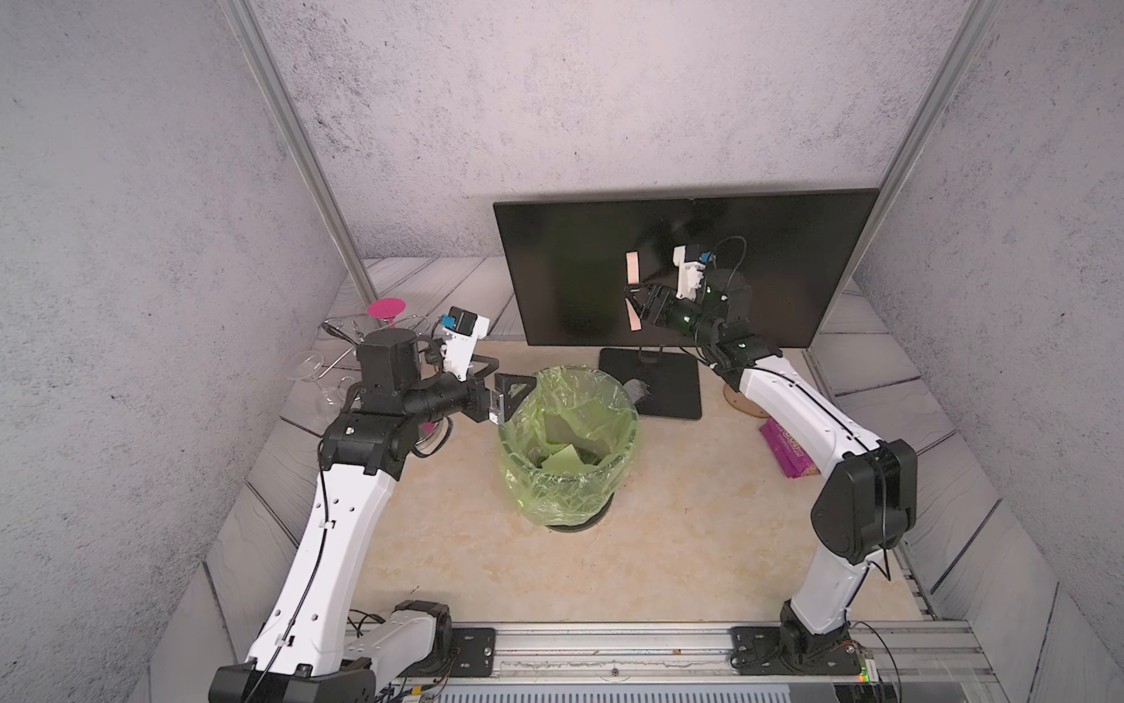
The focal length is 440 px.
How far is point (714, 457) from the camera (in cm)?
99.5
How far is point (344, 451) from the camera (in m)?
0.461
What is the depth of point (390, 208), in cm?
98.0
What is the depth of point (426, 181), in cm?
93.8
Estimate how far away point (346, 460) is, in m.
0.455
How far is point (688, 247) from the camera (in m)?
0.730
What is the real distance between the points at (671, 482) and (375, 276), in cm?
87.2
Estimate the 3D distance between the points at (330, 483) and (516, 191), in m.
0.725
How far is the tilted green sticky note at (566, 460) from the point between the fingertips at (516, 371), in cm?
30.6
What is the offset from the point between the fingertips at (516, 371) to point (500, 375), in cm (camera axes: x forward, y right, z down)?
-9.6, -0.8, 0.4
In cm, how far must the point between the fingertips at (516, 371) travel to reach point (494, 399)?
9.7
